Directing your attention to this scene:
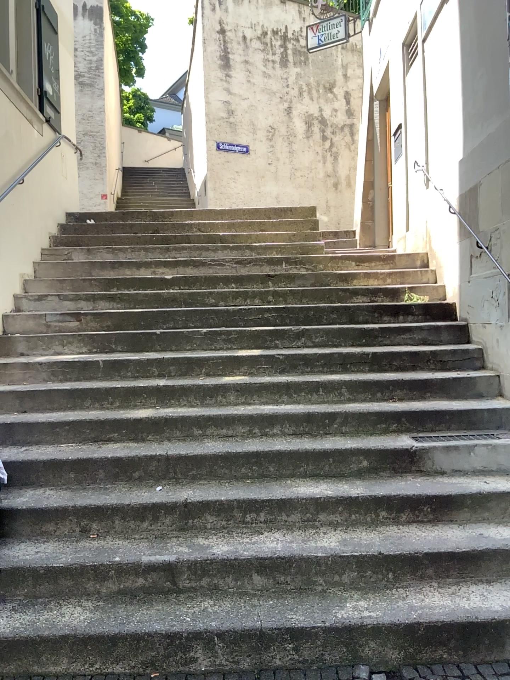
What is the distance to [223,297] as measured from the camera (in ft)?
16.2

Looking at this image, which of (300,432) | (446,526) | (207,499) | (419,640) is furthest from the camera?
(300,432)

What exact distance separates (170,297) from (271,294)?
0.88 meters

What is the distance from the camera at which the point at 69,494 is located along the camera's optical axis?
9.86 ft

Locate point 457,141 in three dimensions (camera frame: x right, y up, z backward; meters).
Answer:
(1.56, 1.53, -4.40)

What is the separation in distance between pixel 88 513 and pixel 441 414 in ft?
7.14

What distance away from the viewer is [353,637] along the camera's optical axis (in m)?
2.31

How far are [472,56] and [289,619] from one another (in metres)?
3.79

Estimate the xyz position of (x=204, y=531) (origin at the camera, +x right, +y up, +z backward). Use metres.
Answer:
(-0.25, -0.95, -2.80)

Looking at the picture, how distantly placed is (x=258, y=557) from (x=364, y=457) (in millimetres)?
920

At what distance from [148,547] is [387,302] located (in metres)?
2.89

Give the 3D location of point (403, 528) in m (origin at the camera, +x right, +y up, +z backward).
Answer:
(0.72, -0.93, -2.77)

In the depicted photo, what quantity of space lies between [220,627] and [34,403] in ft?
6.79

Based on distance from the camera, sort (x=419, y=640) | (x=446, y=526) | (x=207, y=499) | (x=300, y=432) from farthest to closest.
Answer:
(x=300, y=432) → (x=207, y=499) → (x=446, y=526) → (x=419, y=640)

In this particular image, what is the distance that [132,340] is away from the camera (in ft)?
14.3

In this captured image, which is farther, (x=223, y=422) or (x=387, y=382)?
(x=387, y=382)

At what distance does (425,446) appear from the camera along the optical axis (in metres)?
3.30

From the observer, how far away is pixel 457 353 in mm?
4117

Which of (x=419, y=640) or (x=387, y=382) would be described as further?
(x=387, y=382)

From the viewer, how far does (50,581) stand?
2590mm

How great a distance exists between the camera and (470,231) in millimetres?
4285

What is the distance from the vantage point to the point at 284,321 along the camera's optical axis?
14.9ft

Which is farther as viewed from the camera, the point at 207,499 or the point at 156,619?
the point at 207,499
